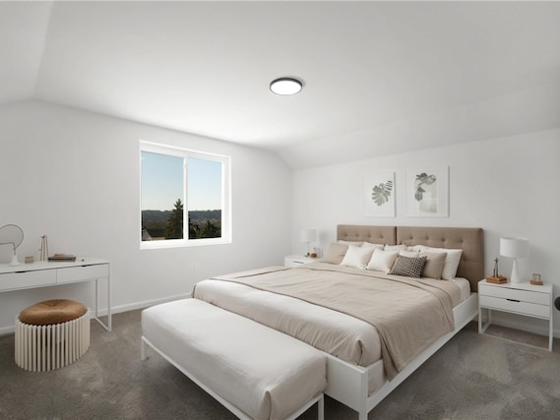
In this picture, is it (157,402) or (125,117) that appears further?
(125,117)

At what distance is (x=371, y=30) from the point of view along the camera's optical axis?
1.93m

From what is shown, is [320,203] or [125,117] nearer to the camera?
[125,117]

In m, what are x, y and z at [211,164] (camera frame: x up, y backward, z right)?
(0.72, -4.79, -1.09)

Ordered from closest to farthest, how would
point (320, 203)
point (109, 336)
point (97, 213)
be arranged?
point (109, 336) → point (97, 213) → point (320, 203)

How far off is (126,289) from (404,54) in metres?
3.82

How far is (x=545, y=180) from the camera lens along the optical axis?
3192 mm

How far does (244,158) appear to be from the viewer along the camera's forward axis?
502 centimetres

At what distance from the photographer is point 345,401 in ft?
5.74

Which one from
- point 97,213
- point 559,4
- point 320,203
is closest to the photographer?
point 559,4

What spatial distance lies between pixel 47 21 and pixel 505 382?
156 inches

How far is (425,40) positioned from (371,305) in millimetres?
1896

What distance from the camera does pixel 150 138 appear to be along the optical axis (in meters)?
3.95

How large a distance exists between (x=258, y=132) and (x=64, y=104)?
2.26 metres

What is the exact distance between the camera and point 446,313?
2.67 meters

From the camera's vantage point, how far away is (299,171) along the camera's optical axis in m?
5.65

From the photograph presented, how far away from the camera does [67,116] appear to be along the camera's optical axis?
3.32 m

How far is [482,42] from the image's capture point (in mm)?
2050

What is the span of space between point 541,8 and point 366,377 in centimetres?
228

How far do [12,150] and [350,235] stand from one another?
4253 millimetres

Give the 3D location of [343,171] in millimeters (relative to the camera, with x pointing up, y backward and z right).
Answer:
(621, -4934, 1033)

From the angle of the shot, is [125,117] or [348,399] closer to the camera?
[348,399]

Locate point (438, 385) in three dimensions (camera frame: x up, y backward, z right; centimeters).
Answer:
(-126, -220, 114)
